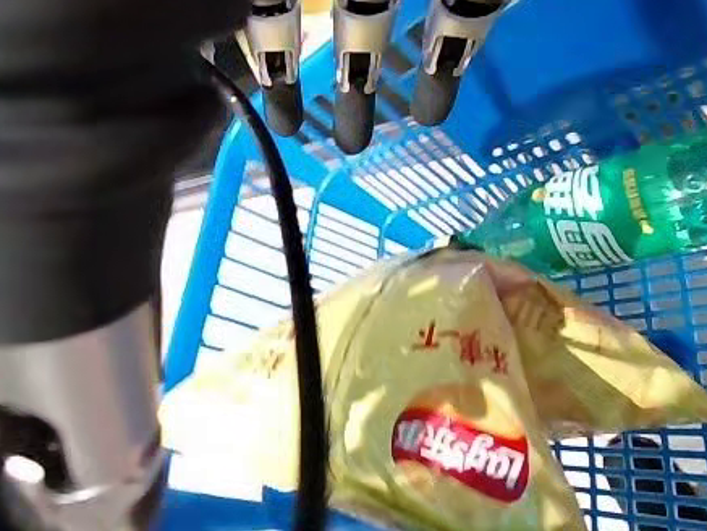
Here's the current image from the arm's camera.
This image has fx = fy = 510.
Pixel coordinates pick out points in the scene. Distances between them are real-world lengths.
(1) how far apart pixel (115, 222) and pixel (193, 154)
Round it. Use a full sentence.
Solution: distance from pixel (115, 222) to pixel (193, 154) is roughly 2 cm
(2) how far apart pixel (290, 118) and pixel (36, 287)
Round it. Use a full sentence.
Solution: The estimated distance from pixel (36, 287) to pixel (290, 118) is 14 cm.
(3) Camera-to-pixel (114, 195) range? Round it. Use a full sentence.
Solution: The camera sees pixel (114, 195) at a depth of 8 cm.
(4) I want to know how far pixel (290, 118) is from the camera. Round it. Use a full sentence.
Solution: The camera's distance to pixel (290, 118) comes out to 21 cm.
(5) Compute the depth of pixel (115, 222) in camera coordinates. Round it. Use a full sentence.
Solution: From the viewpoint of this photo, pixel (115, 222) is 8 cm away.
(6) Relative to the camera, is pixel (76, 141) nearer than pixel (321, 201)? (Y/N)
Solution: Y
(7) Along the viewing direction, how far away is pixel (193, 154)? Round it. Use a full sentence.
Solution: Pixel (193, 154) appears at a camera distance of 8 cm.
